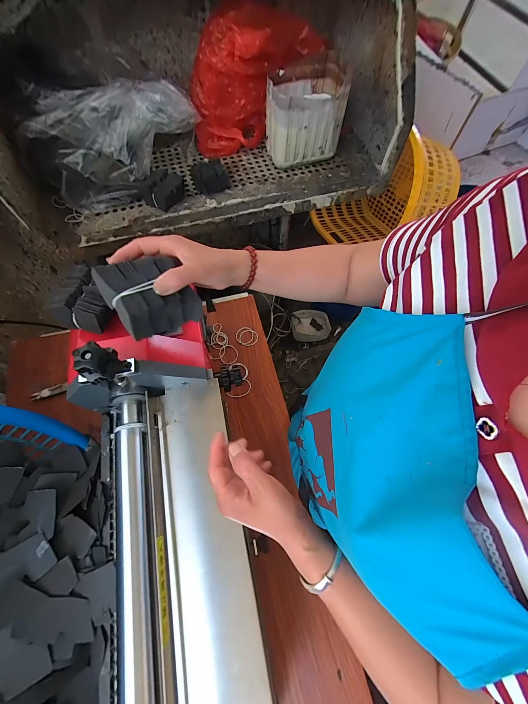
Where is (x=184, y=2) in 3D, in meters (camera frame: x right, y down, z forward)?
(-0.196, -0.863, 0.665)

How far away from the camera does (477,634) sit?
5.90 inches

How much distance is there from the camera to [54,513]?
40.5 cm

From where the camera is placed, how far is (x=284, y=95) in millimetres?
660

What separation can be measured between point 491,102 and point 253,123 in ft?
3.381

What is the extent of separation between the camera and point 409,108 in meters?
0.624

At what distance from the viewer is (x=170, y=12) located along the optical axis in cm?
69.5

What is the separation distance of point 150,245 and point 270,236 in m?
1.208

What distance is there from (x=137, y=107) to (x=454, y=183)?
1024 mm

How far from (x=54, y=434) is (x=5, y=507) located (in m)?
0.116

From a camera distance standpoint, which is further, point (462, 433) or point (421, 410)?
point (421, 410)

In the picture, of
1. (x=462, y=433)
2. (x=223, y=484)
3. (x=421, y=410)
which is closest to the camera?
(x=462, y=433)

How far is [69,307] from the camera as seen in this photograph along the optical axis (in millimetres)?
413

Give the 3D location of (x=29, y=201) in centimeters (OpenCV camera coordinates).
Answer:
(-60.0, -38.6, 68.9)

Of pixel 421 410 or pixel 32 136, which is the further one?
pixel 32 136

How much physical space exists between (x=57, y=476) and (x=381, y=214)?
56.45 inches

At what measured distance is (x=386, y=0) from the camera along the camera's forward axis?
585 mm

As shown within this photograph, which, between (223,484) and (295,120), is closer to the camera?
(223,484)

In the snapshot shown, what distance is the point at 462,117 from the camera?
35.70 inches

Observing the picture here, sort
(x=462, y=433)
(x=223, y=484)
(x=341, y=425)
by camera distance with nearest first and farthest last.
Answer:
(x=462, y=433)
(x=341, y=425)
(x=223, y=484)

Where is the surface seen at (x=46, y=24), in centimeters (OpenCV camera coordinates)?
(-51.1, -77.0, 63.2)

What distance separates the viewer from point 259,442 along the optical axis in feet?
1.975

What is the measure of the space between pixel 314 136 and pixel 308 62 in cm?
18.3
